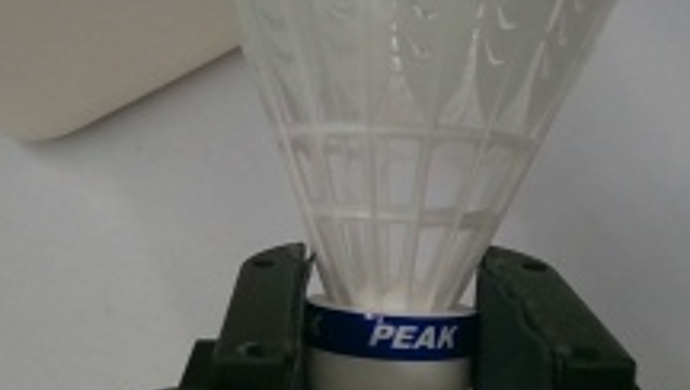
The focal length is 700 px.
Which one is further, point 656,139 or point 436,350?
point 656,139

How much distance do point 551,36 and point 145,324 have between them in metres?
0.170

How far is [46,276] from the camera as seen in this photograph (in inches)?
8.91

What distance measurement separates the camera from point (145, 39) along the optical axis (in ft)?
0.719

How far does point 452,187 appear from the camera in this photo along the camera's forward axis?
8.2 cm

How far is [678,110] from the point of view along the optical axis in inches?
8.87

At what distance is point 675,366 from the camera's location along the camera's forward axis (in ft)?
0.623

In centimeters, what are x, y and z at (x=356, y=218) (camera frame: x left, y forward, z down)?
(-0.1, 8.4, 0.3)

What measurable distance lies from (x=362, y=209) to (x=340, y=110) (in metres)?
0.012

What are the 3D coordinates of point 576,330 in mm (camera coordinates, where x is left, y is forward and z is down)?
(-26, 77, 15)

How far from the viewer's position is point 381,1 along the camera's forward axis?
7.7 cm

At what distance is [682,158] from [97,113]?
0.625 ft

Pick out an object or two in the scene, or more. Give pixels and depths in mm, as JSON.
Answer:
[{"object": "shuttlecock", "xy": [413, 103], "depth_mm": 79}]

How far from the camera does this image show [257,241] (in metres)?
0.223

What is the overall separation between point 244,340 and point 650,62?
20.2 centimetres

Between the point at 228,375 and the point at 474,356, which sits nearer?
the point at 228,375

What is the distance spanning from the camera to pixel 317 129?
8.2 cm

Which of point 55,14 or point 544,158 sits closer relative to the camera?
point 55,14
